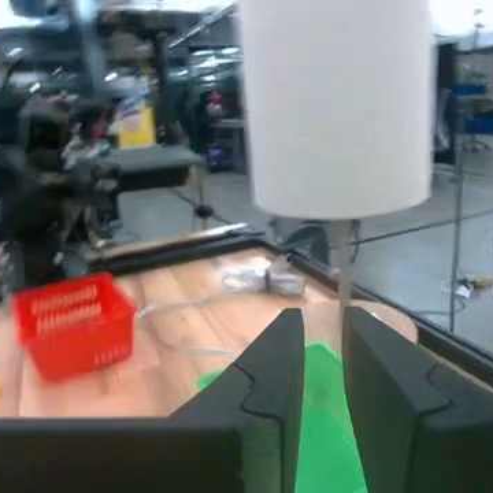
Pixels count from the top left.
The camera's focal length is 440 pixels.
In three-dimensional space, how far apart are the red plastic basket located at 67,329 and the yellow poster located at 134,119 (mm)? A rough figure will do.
1128mm
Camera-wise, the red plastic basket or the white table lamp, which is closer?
The white table lamp
